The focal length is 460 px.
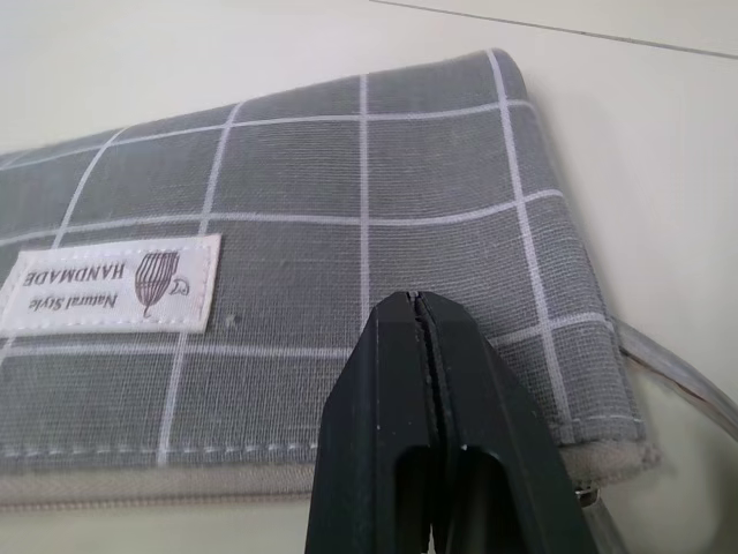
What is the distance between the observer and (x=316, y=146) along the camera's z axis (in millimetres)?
129

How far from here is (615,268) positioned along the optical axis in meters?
0.119

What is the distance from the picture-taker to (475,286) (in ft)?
0.338

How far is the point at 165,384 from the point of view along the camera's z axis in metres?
0.098

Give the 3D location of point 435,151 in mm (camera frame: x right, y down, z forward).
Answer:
(20, -34, 125)

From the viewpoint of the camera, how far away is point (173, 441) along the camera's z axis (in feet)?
0.304

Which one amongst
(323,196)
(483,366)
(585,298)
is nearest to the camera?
(483,366)

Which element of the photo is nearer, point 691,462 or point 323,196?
point 691,462

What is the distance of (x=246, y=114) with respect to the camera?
141mm

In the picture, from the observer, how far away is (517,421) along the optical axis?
6.1 centimetres

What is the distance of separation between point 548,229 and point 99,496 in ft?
0.369

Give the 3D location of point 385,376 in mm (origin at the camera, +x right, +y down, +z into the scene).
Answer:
(3, 15, 66)

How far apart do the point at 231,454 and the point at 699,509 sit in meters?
0.092

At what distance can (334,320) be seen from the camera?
0.340ft

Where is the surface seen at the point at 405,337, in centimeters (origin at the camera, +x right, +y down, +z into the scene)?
(0.7, 1.0, 7.4)

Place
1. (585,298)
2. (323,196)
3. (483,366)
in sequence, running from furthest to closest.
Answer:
(323,196) > (585,298) > (483,366)

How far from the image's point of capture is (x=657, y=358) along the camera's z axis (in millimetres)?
98

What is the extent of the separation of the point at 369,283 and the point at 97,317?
6.7 cm

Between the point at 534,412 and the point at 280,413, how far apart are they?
51 mm

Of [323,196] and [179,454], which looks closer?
[179,454]

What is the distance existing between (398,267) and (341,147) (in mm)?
41

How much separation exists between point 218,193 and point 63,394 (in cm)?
6.1
